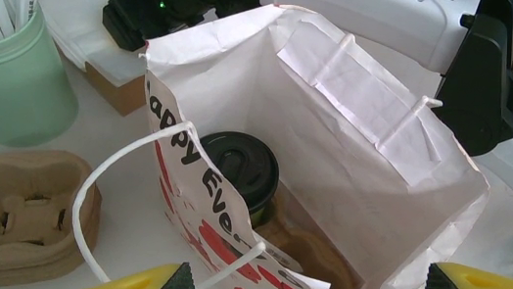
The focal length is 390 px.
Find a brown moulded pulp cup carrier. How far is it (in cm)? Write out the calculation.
Location: (27, 217)
Opposite edges: (39, 151), (39, 280)
Apparent span = 280 - 151 = 129 px
Physical span: about 11.5 cm
Depth = focal length * physical span / apparent span = 390 * 11.5 / 129 = 34.8 cm
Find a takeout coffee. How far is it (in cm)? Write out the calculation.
Location: (238, 167)
Opposite edges: (226, 131), (271, 202)
Apparent span = sqrt((271 - 226)^2 + (202 - 131)^2) = 84 px
Physical span: about 8.1 cm
Depth = focal length * physical span / apparent span = 390 * 8.1 / 84 = 37.6 cm
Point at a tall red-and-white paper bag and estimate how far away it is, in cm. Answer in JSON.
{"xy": [360, 100], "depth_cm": 28.9}
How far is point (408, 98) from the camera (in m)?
0.271
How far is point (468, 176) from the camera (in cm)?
24.6
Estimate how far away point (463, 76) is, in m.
0.294
